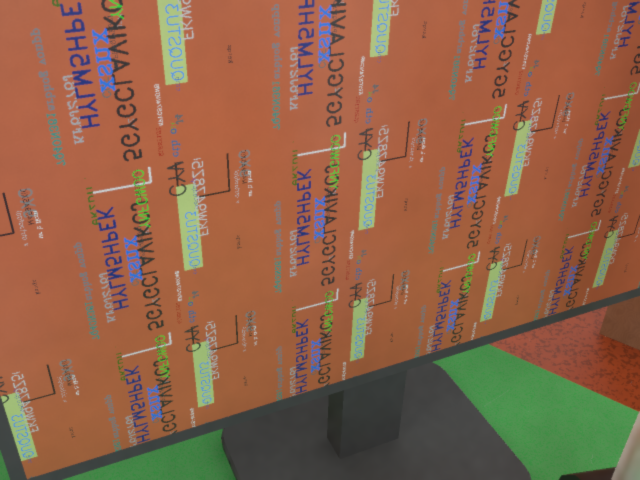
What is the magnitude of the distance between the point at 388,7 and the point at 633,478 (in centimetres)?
26.9

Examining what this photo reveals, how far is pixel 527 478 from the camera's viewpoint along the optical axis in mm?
572

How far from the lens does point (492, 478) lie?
0.57 meters

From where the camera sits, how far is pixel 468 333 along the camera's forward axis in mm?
551

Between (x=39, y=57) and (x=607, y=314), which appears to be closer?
(x=39, y=57)

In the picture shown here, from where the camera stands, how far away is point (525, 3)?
41.0 centimetres

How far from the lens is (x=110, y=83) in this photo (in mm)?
334

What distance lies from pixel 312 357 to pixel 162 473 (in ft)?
0.61

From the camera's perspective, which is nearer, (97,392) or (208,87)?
(208,87)

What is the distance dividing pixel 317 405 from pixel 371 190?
10.50 inches

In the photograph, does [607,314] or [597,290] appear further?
[607,314]

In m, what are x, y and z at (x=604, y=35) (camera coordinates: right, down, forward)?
(0.179, -0.128, 0.448)

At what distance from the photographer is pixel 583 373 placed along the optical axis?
1.89 metres

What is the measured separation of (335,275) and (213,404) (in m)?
0.12

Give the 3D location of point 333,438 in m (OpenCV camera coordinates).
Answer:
(0.011, 0.163, 0.587)

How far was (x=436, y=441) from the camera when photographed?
60.1cm

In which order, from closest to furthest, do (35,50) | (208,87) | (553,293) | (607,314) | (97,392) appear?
(35,50)
(208,87)
(97,392)
(553,293)
(607,314)

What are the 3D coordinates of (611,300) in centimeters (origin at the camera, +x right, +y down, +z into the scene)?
(25.0, 5.2, 61.2)

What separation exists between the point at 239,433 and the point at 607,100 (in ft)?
1.27

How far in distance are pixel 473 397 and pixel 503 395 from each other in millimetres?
29

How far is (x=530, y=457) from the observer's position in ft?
1.98

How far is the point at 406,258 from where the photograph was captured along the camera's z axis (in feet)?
1.57

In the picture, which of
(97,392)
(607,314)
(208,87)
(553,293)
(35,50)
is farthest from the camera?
(607,314)
